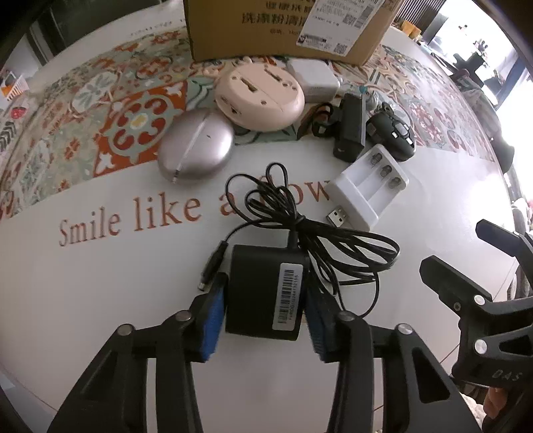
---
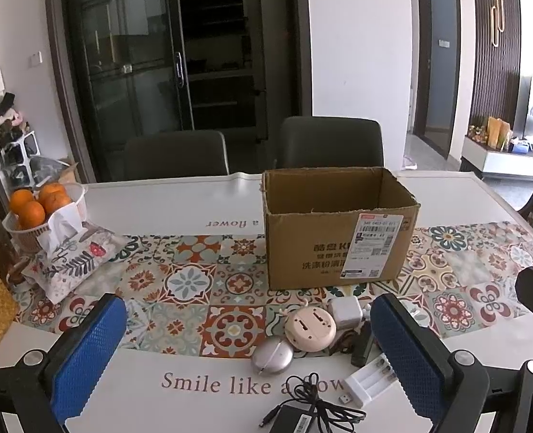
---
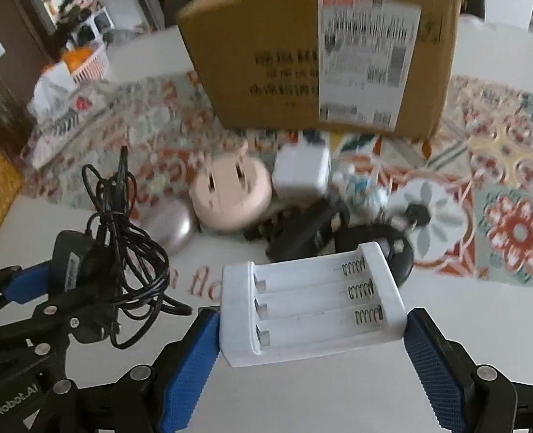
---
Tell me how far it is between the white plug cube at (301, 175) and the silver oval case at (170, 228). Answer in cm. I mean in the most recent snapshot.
12.0
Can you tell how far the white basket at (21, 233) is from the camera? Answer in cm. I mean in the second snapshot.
51.4
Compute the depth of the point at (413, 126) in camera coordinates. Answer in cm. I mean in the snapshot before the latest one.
357.6
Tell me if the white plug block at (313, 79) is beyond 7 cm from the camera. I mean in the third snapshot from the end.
yes
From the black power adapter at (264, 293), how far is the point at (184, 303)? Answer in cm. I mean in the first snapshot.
6.2
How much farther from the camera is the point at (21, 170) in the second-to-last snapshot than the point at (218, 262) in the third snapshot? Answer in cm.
124.9
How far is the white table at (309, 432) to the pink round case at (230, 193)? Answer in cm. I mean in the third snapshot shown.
19.0
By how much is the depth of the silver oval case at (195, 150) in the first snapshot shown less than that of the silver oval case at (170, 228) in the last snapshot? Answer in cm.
13.3
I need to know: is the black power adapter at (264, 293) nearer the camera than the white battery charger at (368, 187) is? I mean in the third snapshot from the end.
yes
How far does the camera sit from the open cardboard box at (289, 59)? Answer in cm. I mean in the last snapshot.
22.8
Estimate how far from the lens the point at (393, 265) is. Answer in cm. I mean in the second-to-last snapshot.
46.4
